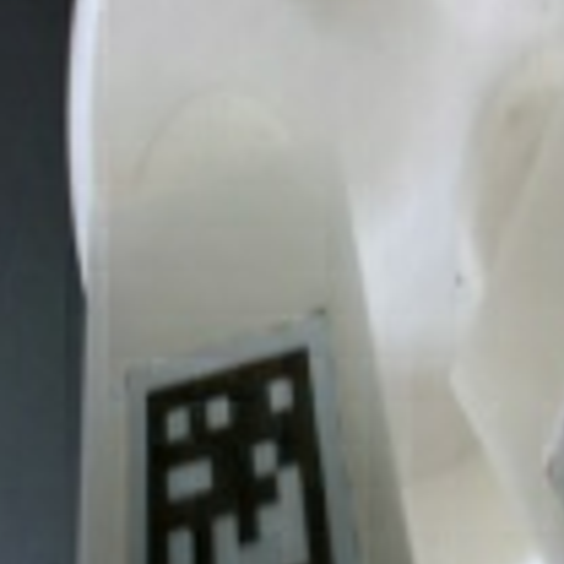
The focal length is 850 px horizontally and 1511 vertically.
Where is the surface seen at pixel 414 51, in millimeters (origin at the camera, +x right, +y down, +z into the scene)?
(23, -22, 148)

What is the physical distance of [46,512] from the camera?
0.538 ft

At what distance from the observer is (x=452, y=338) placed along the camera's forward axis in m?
0.154

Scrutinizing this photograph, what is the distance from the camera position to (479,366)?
13.1 centimetres

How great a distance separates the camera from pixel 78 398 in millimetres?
160

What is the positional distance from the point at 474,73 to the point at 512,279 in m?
0.028

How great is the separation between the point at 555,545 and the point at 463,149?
0.049m

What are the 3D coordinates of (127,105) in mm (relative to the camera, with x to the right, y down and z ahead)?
(-25, -16, 137)

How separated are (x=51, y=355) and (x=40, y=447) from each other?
0.011m

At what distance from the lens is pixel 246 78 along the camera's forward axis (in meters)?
0.143

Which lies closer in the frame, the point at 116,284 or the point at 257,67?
the point at 116,284

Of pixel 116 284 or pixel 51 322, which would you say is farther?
pixel 51 322

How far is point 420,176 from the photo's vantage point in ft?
0.503

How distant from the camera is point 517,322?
128mm

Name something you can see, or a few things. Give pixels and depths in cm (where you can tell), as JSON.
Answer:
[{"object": "leg", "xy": [241, 490]}, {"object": "white seat", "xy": [268, 2], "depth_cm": 14.1}]

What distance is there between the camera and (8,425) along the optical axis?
0.520ft

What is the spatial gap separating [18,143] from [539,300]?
0.086 metres

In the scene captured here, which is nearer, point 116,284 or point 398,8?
point 116,284
